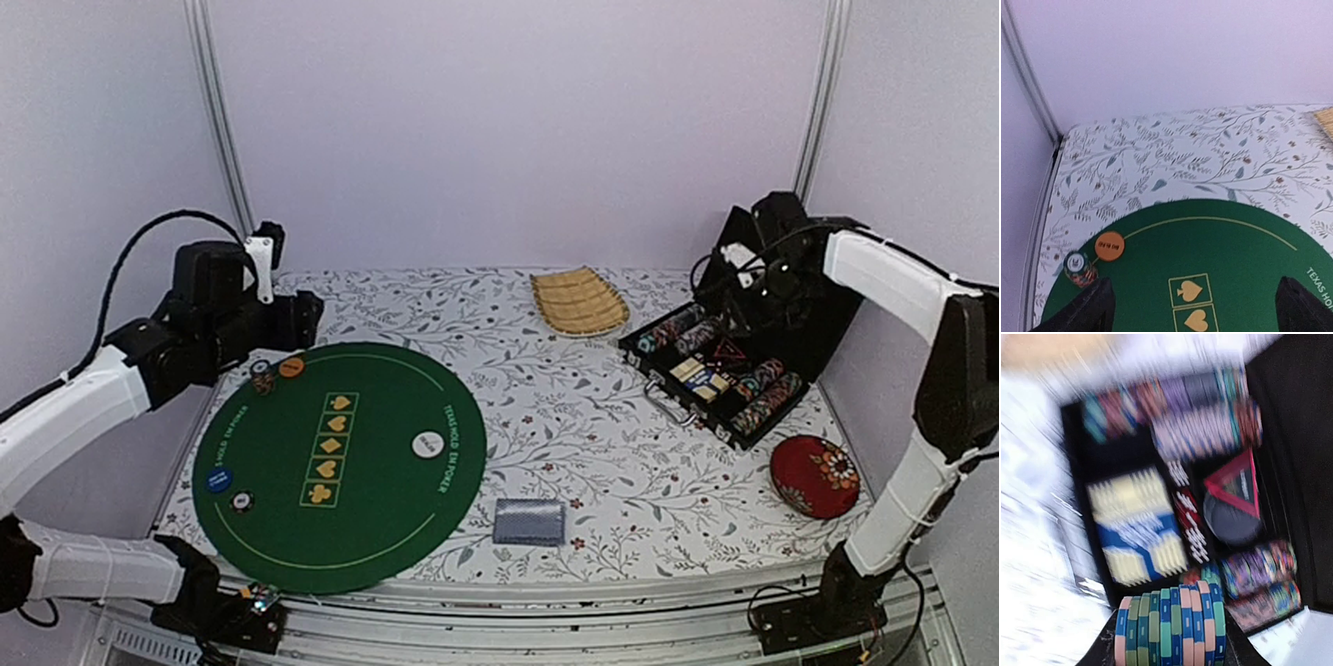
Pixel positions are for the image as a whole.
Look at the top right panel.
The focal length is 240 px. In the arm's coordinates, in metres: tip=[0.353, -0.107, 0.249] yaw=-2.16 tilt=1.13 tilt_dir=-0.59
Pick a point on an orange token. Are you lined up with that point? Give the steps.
Orange token: at (1110, 247)
Spot straight below the gripper: (1194, 322)
Error right in the image ≈ -0.132 m
Error up in the image ≈ 0.109 m
Image right, in the arm's axes = (cos(yaw), sin(yaw)) = (cos(-2.16), sin(-2.16)) = (-0.556, -0.831)
Image up, in the arm's axes = (-sin(yaw), cos(yaw)) = (0.831, -0.556)
Move = error right · image right + error up · image up = -0.132 · (-0.556, -0.831) + 0.109 · (0.831, -0.556) = (0.164, 0.049) m
New position = tip + move = (0.353, -0.107) + (0.164, 0.049) = (0.517, -0.058) m
Distance to move = √(0.164² + 0.049²) = 0.171 m
Lined up (within 0.02 m)? 0.171 ≥ 0.02, so no
